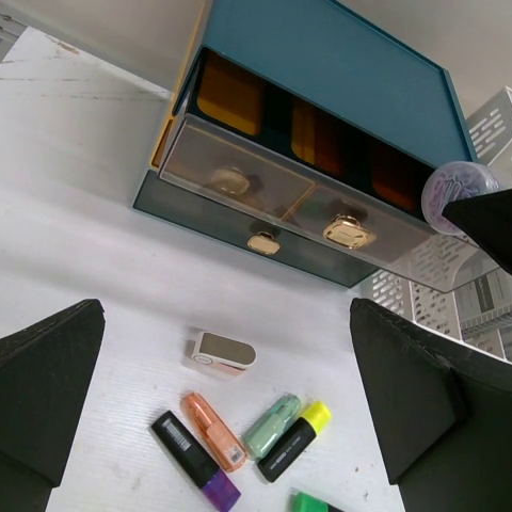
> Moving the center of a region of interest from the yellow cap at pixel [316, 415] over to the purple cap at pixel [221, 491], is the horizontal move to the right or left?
left
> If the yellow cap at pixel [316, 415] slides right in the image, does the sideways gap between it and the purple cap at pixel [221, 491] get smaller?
no
